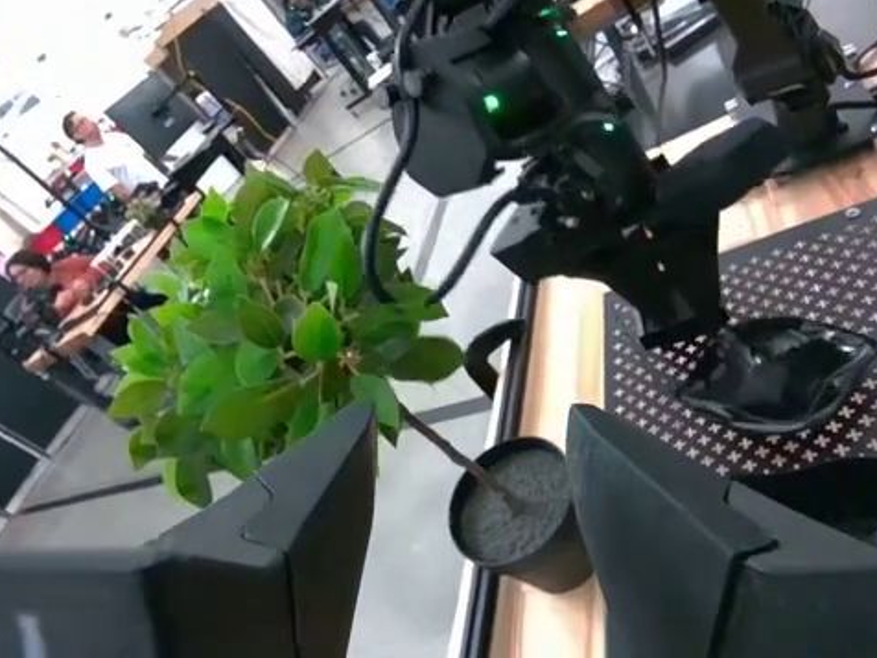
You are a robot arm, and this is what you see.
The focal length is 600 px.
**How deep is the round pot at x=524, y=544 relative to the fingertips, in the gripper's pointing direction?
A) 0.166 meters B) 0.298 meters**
B)

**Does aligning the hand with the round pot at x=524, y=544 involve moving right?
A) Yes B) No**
A)

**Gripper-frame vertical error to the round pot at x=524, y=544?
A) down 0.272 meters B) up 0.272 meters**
A)

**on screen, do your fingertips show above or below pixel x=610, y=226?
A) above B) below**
B)

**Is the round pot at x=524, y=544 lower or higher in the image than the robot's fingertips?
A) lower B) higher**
A)

